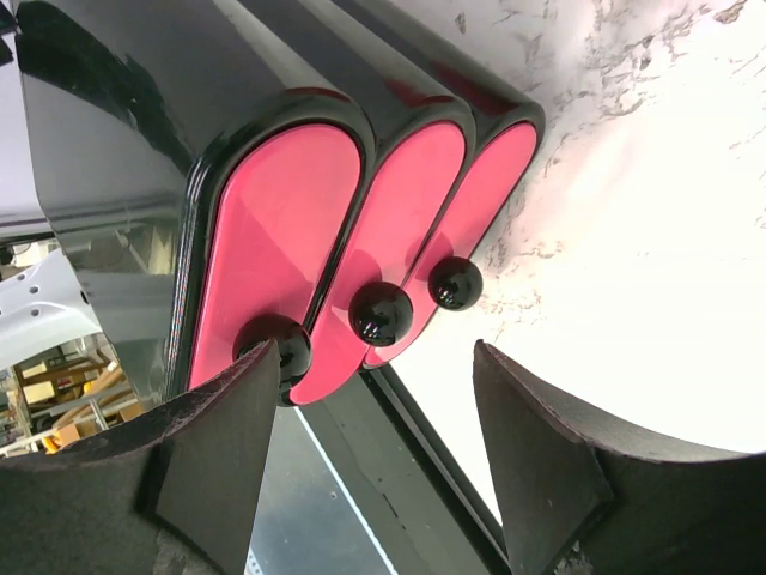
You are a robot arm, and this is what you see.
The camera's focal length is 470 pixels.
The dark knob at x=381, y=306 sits 21.1 centimeters from the camera.
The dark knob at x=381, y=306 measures 2.9 centimeters across.
